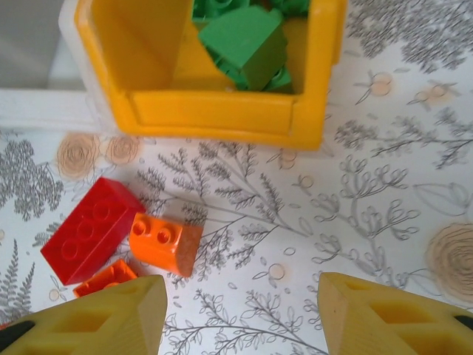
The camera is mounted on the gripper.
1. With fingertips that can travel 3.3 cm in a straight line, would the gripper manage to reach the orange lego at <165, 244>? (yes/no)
No.
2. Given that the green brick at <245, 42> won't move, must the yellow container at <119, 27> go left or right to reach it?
Right.
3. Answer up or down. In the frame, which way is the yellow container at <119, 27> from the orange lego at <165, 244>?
Up.
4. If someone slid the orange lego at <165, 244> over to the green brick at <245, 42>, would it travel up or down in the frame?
Up.
